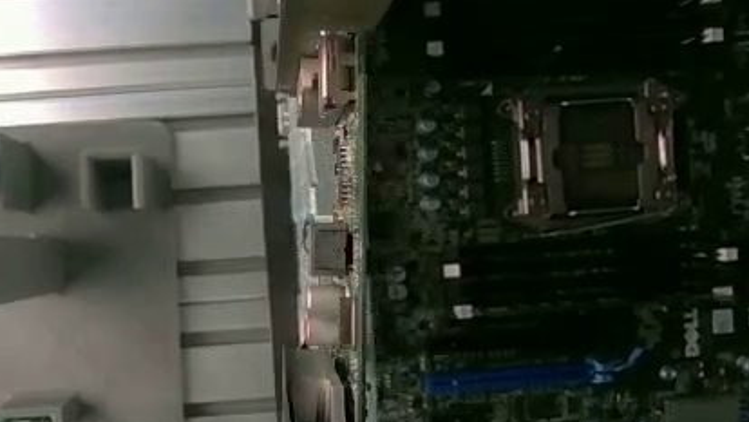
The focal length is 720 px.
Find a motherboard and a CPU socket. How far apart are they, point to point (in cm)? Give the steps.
Motherboard: pixel (608, 249), depth ~ 38.4 cm
CPU socket: pixel (597, 147), depth ~ 38.2 cm
Difference in the image plane ~ 5.5 cm
Depth difference = 38.4 - 38.2 = 0.2 cm
Straight-line distance = sqrt(difference in the image plane**2 + depth difference**2) = sqrt(5.5**2 + 0.2**2) = 5.5 cm
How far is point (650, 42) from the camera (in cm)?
38.1
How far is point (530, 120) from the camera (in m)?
0.380
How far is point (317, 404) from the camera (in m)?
0.143
